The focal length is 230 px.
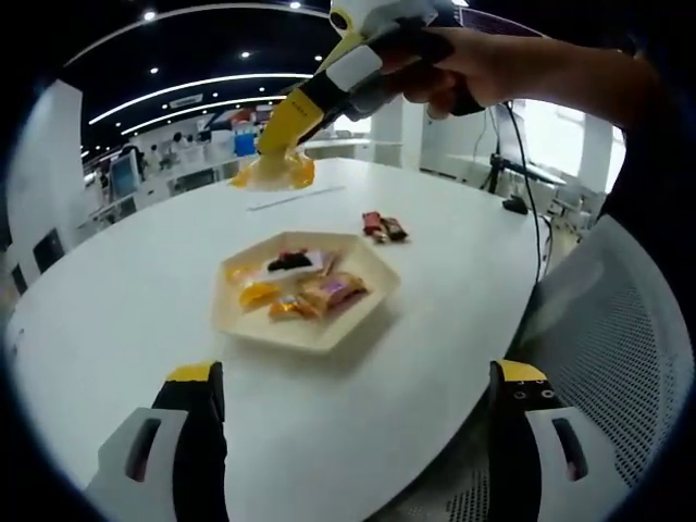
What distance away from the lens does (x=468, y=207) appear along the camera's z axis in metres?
0.567

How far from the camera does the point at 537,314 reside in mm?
233

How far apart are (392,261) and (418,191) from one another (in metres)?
0.420

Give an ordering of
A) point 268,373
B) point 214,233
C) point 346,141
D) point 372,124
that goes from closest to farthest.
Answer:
point 268,373 → point 214,233 → point 346,141 → point 372,124

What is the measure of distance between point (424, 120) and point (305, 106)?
17.659 ft

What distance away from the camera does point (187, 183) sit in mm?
2360

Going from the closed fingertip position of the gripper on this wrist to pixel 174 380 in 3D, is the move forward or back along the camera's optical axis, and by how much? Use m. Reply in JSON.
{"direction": "back", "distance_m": 0.056}

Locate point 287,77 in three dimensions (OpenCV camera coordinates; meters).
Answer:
(-1.760, -4.844, 4.271)

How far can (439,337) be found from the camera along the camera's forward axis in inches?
8.38

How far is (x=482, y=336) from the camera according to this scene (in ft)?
0.688

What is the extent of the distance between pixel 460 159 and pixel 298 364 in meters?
2.511

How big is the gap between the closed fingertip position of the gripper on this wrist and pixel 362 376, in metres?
0.071

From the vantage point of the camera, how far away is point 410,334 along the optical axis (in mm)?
218

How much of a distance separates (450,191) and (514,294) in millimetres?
519

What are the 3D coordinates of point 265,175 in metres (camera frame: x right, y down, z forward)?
(-0.061, -0.061, 0.140)

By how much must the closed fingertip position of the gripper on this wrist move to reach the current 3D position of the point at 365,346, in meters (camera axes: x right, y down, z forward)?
(0.012, 0.025, 0.082)

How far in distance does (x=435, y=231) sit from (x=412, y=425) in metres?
0.358

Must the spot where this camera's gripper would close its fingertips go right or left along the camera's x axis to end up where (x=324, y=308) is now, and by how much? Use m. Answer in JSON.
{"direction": "left", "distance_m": 0.028}

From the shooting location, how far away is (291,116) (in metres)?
0.120

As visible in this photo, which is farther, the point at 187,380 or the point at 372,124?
the point at 372,124

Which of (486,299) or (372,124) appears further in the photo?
(372,124)

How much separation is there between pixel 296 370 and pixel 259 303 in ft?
0.307

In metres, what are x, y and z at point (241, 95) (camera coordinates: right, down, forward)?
(-3.088, -4.618, 4.386)

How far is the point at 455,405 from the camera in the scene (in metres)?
0.150

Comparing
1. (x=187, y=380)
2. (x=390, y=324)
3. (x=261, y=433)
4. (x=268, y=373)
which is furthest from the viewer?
(x=390, y=324)

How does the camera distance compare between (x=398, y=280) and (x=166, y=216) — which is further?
(x=166, y=216)

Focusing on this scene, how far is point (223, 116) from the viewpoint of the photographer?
445.7cm
